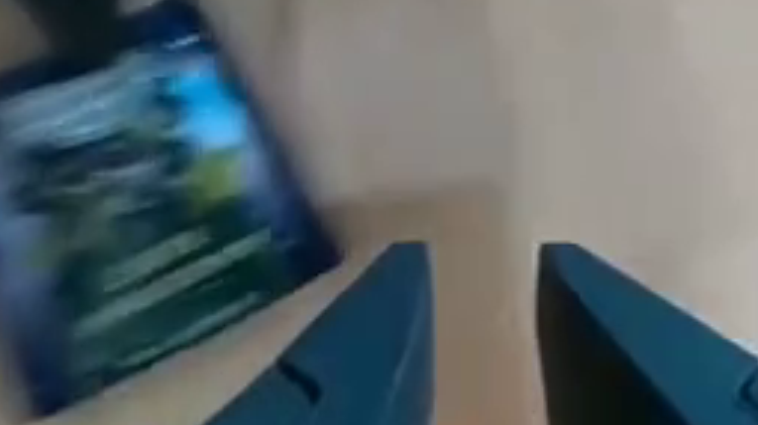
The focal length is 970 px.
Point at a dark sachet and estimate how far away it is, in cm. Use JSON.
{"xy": [141, 230], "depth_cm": 19.0}
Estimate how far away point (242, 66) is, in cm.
20.8
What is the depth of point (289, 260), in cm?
19.2
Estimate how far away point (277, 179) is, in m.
0.198
